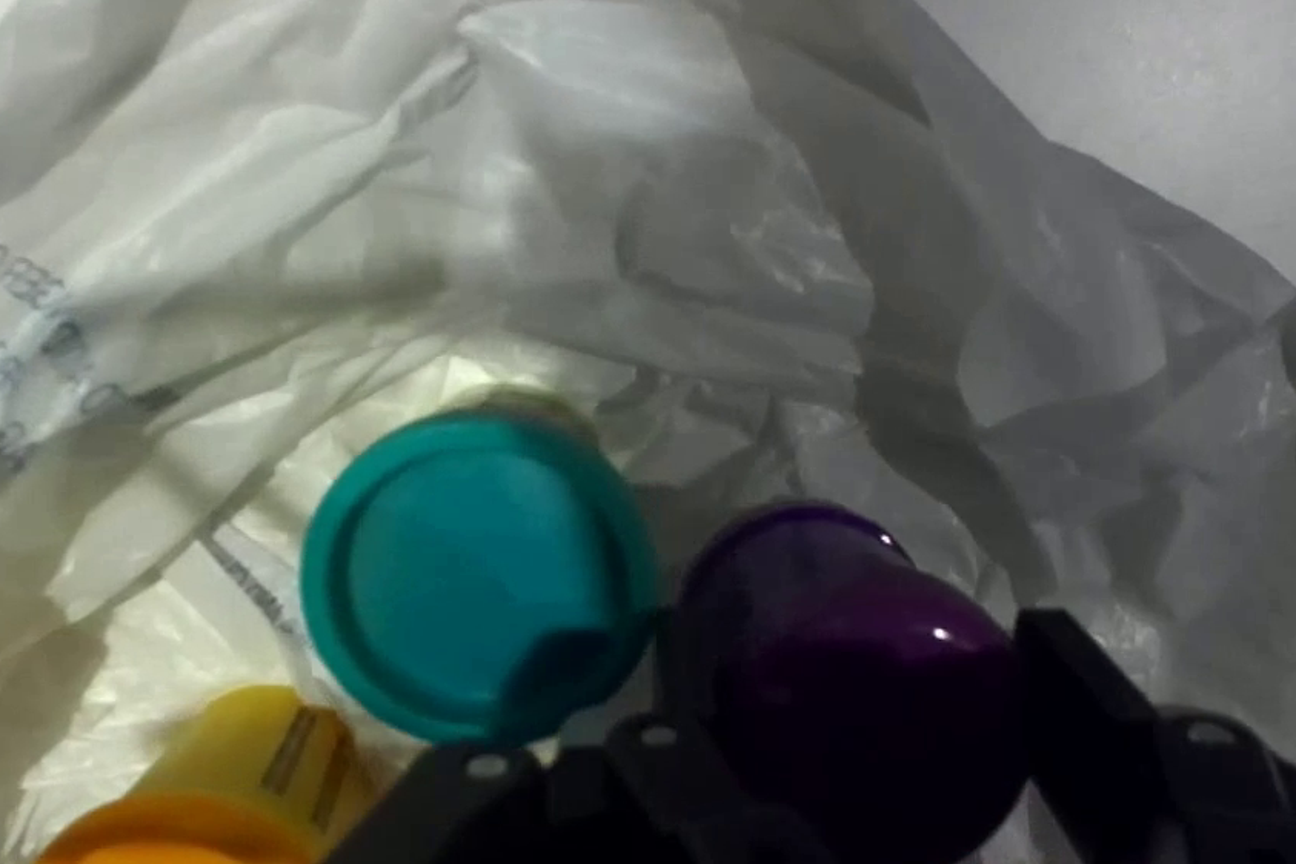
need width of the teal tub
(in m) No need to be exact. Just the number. 0.05
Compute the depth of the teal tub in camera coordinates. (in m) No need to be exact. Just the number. 0.16
